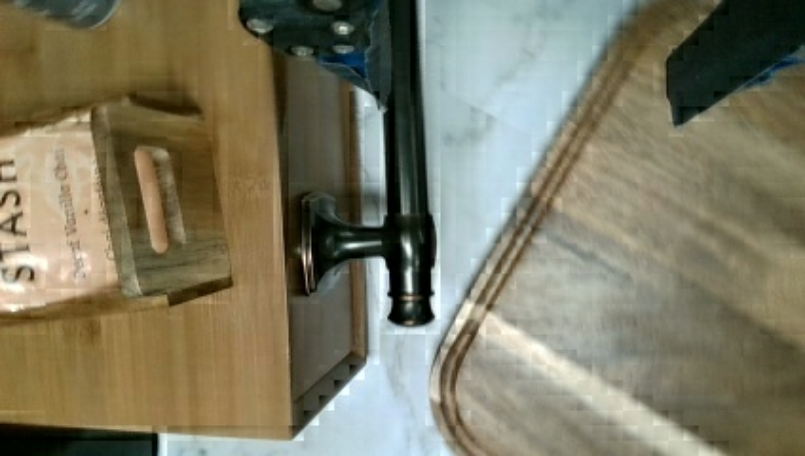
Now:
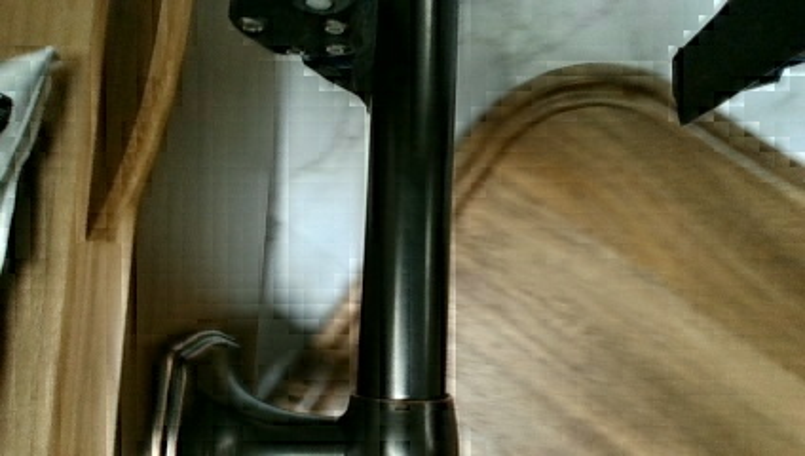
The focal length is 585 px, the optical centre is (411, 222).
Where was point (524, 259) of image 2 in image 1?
[657, 121]
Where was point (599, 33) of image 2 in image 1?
out of view
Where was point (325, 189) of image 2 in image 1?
[518, 91]
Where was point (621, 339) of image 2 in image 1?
[725, 165]
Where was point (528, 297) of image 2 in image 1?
[661, 145]
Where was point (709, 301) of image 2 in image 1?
[786, 135]
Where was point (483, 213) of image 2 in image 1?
[627, 95]
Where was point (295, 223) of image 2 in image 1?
[501, 116]
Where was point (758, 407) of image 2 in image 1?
out of view
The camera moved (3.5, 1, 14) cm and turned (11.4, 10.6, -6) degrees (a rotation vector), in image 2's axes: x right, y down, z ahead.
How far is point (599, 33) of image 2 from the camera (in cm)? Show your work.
Match in image 1: out of view, so can't triangulate
Estimated depth ≈ 22.7 cm
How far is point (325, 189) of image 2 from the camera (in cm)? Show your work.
Match in image 1: (518, 91)
Lens distortion: small
Without the rotation = (518, 91) rotated by (-11.4, -10.6, 6) degrees = (414, 217)
Disparity in x = 414 - 325 = 89 px
Pixels from centre = 414 - 411 = 3 px
Depth = (focal length × move right - pixels from centre × move ahead) / disparity = (585 × 3.5 - 3 × 14) / 89 = (2047.5 - 42) / 89 = 2005.5 / 89 = 22.5 cm
